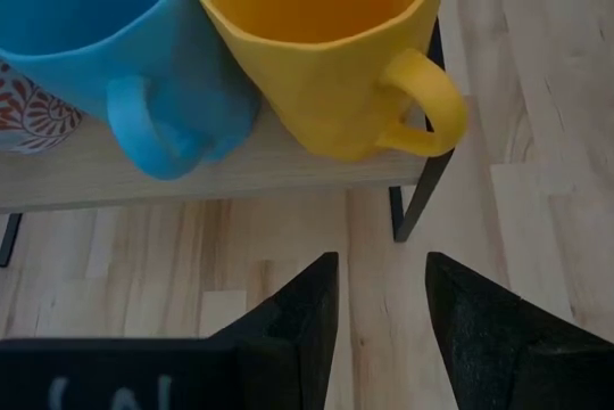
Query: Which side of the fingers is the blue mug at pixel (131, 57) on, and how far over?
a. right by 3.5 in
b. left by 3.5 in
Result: b.
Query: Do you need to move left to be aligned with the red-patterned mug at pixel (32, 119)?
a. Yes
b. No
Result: a.
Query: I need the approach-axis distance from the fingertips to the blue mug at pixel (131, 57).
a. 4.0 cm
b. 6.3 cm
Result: a.
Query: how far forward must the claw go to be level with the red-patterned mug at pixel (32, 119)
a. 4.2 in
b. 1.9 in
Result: a.
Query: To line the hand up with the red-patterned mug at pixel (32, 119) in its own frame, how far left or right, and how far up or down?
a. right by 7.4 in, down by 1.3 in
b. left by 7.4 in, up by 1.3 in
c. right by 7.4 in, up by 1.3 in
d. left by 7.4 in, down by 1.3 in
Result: b.
